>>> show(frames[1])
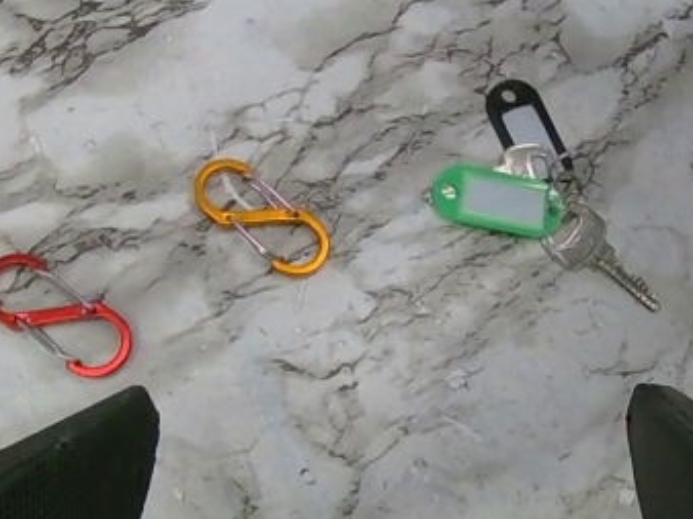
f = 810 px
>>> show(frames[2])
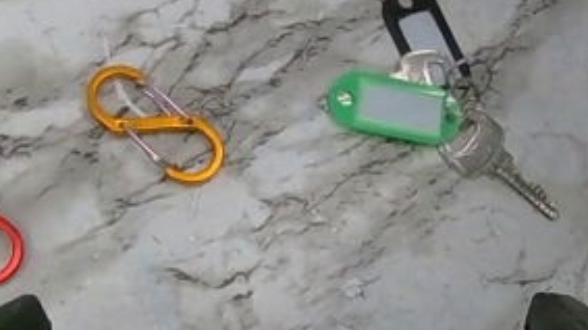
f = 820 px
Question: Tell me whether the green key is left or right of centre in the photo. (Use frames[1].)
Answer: right

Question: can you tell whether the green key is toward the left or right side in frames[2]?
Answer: right

